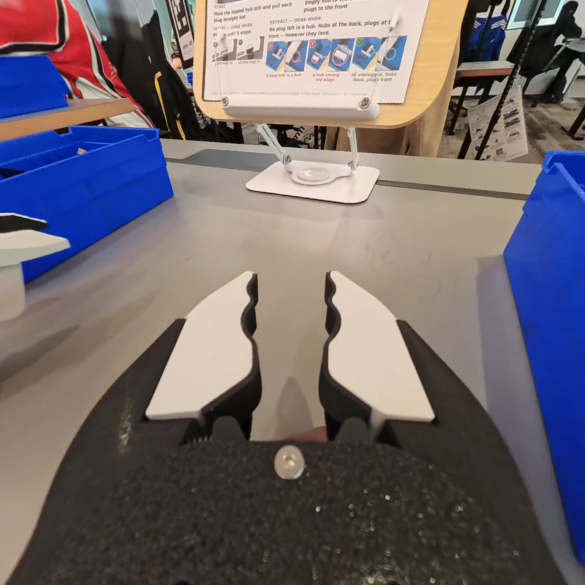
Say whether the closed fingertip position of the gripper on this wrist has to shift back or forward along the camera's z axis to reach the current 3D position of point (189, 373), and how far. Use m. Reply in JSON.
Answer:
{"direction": "back", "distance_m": 0.072}

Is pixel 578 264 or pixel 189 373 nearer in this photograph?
pixel 189 373

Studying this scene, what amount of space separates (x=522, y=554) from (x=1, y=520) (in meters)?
0.239

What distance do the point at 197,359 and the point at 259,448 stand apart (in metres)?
0.035

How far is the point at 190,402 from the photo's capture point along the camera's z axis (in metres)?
0.064

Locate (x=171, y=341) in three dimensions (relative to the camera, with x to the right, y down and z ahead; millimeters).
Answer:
(-40, 16, 82)

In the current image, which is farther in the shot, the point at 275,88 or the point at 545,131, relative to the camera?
the point at 545,131

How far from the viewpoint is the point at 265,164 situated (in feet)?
1.809

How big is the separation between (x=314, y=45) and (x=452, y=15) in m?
0.146

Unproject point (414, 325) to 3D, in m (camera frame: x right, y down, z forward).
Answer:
(0.109, 0.029, 0.218)

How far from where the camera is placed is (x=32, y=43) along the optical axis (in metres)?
0.766

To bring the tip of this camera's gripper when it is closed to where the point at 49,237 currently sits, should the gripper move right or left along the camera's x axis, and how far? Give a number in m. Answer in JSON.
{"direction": "left", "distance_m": 0.181}

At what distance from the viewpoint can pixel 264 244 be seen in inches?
12.76

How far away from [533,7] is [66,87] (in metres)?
1.959

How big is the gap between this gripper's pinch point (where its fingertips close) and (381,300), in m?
0.132

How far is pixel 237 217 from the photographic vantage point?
380 millimetres

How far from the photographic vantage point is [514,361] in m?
0.189

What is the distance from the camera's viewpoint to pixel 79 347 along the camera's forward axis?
220 mm

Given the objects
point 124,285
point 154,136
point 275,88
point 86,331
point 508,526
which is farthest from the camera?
point 154,136

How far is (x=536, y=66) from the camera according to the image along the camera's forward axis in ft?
12.193

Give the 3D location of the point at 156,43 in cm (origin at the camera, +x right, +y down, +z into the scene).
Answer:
(-60.6, -111.1, 109.5)

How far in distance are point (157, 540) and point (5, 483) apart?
204 mm

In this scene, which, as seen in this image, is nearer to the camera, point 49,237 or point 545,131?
point 49,237

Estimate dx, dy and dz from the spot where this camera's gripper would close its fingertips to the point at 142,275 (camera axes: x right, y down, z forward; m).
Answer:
(-0.177, -0.011, 0.146)

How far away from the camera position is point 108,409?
6.2 cm

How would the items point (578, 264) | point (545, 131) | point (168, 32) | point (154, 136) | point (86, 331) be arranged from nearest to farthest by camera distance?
1. point (578, 264)
2. point (86, 331)
3. point (154, 136)
4. point (545, 131)
5. point (168, 32)

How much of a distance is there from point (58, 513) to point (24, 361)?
252mm
